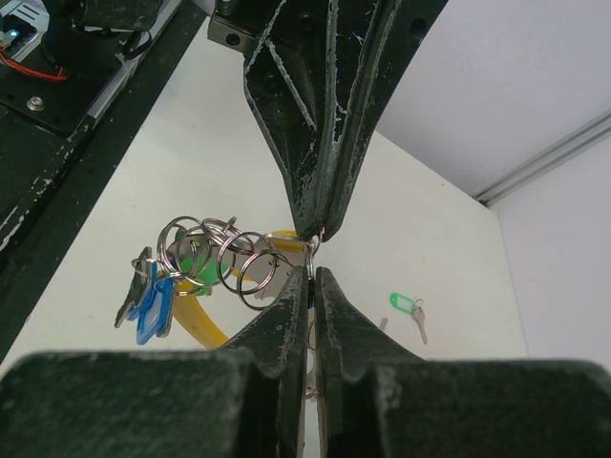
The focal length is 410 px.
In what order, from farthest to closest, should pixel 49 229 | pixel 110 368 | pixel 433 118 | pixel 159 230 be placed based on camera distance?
pixel 433 118 → pixel 159 230 → pixel 49 229 → pixel 110 368

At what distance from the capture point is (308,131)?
0.514 feet

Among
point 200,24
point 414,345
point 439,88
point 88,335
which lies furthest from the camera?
point 439,88

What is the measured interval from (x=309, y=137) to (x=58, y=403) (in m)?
0.13

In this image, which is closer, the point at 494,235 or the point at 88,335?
the point at 88,335

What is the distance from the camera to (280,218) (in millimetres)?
521

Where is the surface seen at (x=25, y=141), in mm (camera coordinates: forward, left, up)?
(380, 256, 80)

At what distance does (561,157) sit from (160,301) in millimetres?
875

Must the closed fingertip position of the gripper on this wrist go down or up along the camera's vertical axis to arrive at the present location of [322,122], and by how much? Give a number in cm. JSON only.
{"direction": "up", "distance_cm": 5.5}

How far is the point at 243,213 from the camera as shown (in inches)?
19.28

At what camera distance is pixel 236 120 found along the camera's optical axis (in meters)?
0.56

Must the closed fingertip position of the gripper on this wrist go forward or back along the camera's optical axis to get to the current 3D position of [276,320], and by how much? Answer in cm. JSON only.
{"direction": "back", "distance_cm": 5.4}

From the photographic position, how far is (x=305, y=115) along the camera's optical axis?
6.09 inches

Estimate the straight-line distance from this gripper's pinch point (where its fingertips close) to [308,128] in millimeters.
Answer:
56

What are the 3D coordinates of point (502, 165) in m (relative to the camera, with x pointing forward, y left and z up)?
(0.867, -0.424, 0.136)

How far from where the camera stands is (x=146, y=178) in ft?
1.43

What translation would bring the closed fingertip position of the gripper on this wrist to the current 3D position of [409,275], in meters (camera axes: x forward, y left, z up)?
(0.465, -0.154, -0.053)

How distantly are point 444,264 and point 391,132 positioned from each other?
1.010 feet

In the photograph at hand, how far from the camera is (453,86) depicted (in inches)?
29.22

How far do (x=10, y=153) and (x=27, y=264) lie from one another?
105mm

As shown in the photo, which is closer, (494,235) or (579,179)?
(579,179)

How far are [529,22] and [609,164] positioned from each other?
0.967 feet

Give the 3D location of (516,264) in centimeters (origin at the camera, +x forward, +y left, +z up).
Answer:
(79.8, -41.7, -7.1)

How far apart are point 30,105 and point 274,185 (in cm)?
27.3

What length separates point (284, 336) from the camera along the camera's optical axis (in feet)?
0.28

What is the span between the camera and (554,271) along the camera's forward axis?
2.365ft

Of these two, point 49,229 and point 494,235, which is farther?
point 494,235
